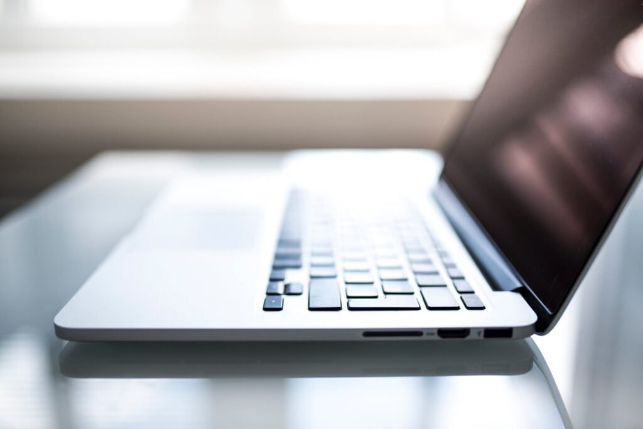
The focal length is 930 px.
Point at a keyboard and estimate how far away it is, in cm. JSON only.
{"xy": [363, 257], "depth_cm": 50.3}
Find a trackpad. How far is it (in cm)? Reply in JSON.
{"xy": [201, 229], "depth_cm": 56.2}
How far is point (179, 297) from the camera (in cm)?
45.2
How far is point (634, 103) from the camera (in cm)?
42.1
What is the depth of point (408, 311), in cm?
43.7
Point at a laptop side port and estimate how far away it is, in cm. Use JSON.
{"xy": [392, 333], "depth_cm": 42.4}
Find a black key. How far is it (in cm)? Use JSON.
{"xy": [384, 303], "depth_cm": 44.1}
